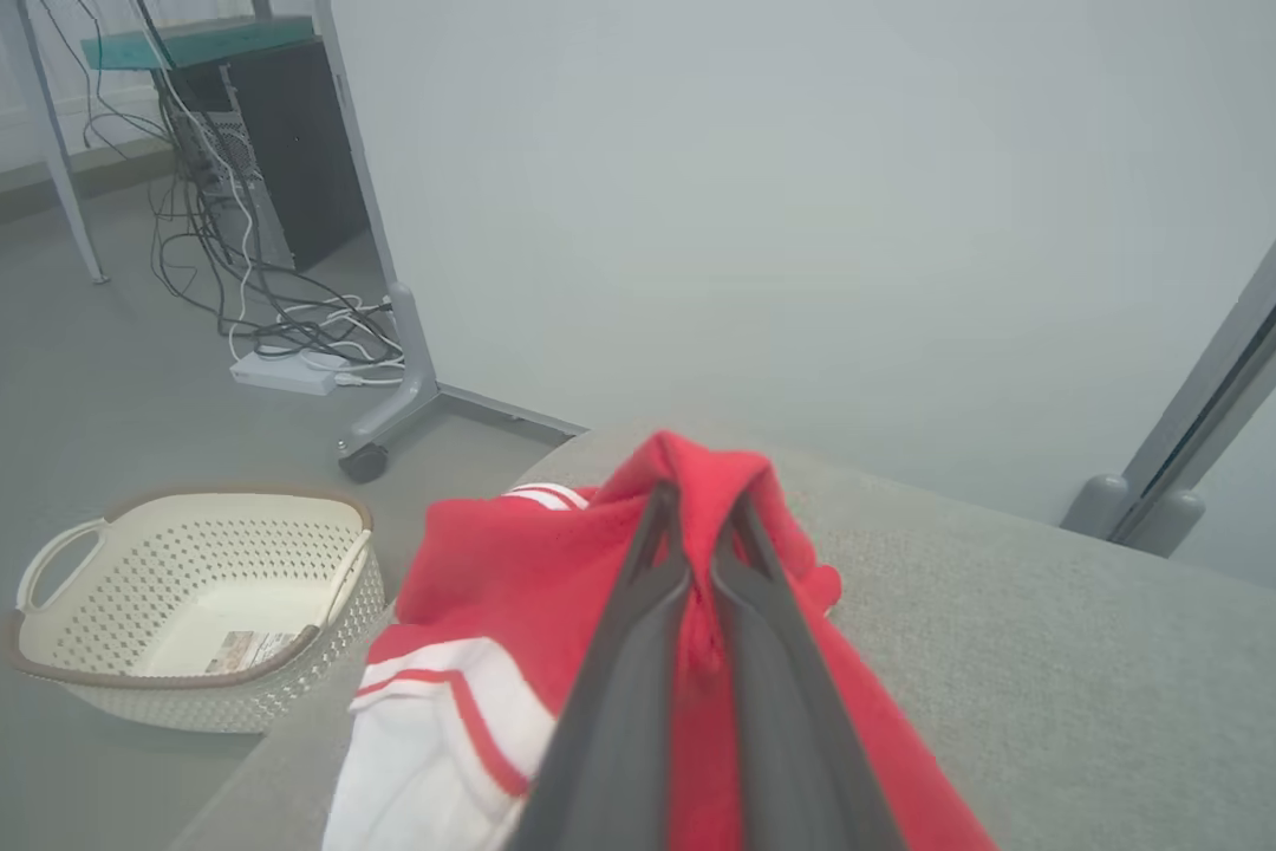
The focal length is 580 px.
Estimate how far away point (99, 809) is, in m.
0.480
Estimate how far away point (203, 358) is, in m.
1.002
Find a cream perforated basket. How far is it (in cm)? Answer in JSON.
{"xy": [217, 598], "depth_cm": 62.4}
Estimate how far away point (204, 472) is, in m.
0.791
